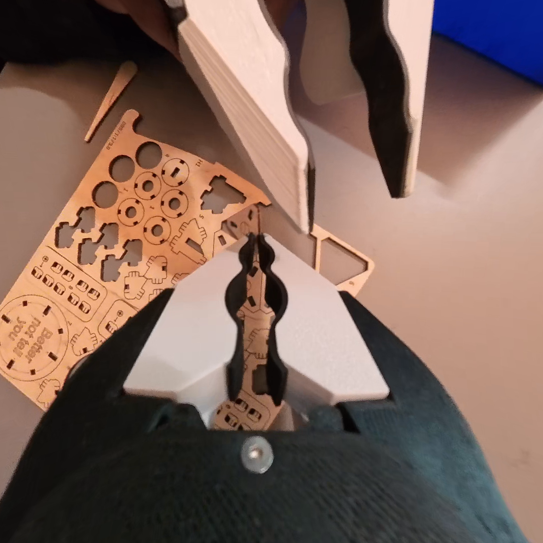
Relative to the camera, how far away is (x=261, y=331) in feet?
0.545

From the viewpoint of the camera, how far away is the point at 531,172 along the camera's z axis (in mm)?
160

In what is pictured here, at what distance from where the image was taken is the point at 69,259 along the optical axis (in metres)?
0.173

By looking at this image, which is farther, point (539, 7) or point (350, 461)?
point (539, 7)

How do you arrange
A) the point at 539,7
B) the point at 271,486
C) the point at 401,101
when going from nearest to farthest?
the point at 271,486, the point at 401,101, the point at 539,7

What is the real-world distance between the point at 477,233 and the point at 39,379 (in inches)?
10.86

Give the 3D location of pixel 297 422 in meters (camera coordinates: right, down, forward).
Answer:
(0.013, 0.082, 0.158)

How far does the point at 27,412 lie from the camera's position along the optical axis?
0.566 feet

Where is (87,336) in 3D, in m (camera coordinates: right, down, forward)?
(-0.116, 0.040, 0.171)

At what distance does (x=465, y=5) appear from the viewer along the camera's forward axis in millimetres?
142

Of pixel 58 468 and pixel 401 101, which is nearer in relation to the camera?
pixel 58 468

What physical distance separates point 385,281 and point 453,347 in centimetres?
5.0

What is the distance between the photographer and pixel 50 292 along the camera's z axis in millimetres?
173

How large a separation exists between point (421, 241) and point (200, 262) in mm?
129

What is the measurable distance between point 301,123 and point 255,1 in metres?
0.107

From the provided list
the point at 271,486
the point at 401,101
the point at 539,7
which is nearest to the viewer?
the point at 271,486

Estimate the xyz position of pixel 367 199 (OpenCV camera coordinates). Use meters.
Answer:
(0.055, -0.042, 0.165)

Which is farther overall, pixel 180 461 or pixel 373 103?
pixel 373 103

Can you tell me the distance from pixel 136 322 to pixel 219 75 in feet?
0.233

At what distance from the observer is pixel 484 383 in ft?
0.521

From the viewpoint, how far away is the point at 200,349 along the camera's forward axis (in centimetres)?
7.4

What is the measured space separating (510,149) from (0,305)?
32.4 cm

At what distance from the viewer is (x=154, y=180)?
171 mm
